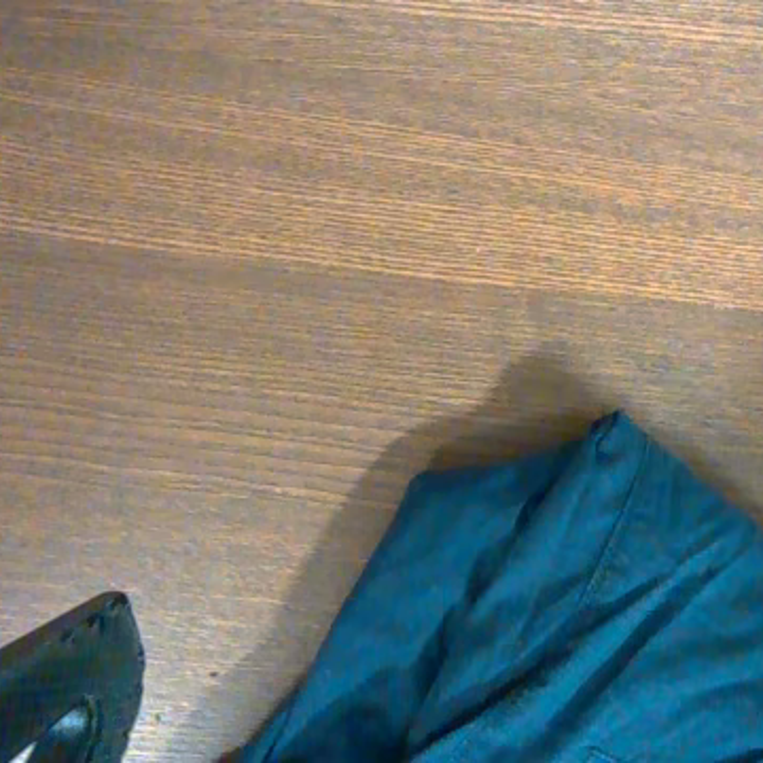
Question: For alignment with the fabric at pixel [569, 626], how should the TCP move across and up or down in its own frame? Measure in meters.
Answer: In the gripper's own frame, pointing the fingers straight at the fabric at pixel [569, 626] calls for a shift of 0.038 m right and 0.151 m down.

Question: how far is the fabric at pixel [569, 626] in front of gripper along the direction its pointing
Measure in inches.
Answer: The fabric at pixel [569, 626] is 5.8 in ahead.

